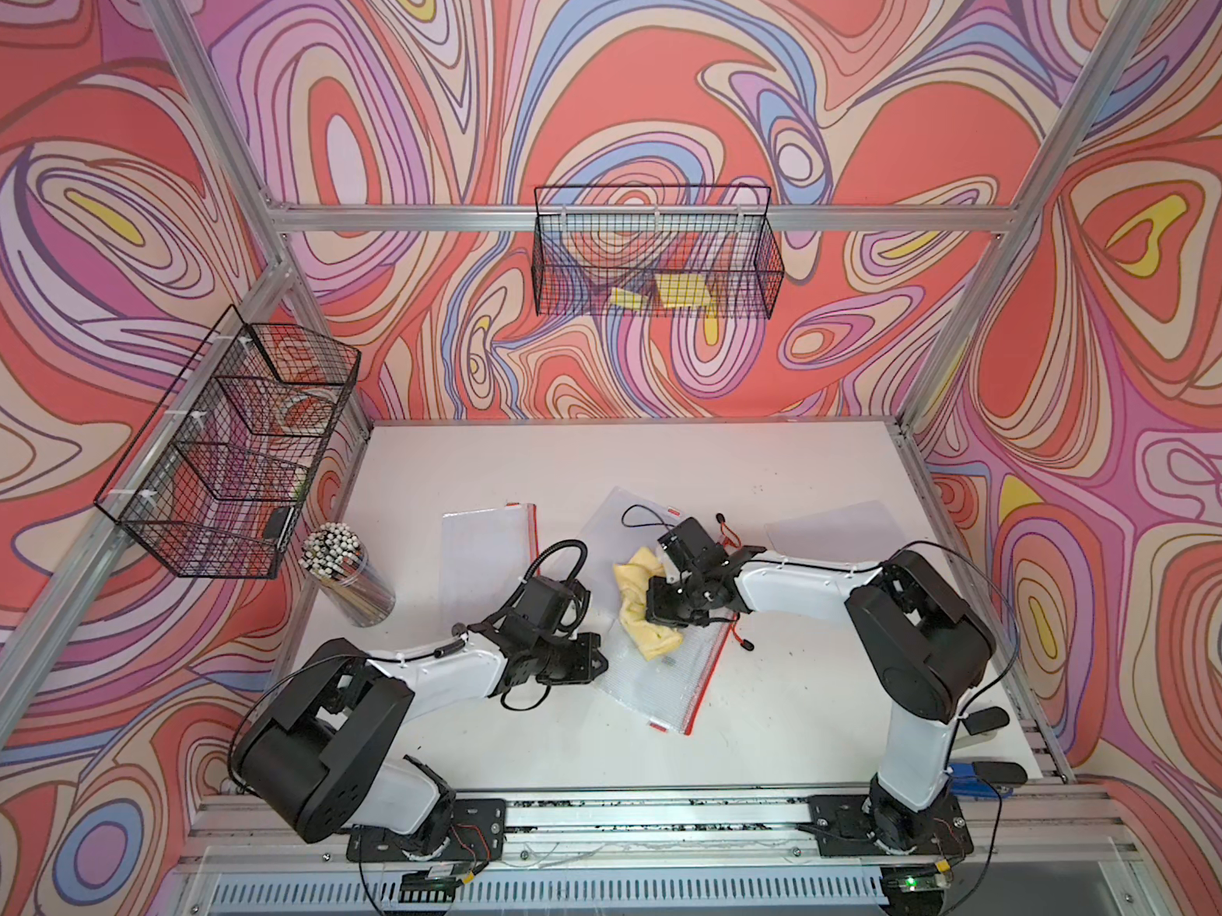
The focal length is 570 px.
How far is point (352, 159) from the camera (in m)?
0.860
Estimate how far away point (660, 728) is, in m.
0.836
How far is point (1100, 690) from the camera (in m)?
0.780
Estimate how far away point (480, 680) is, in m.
0.612
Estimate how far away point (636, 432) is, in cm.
127.5
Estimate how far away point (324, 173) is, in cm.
86.9
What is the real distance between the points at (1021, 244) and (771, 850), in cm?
99.8
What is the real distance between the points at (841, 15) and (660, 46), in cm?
23.9
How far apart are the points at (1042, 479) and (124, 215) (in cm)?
128.8
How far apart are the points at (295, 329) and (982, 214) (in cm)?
107.6
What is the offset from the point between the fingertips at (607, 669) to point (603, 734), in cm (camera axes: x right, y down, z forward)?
-0.5, 8.1, -4.0
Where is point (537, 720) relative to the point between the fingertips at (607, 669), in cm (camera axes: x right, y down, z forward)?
-10.3, 6.4, -3.1
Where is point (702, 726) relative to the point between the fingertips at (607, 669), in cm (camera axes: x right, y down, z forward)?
14.1, 7.2, -3.5
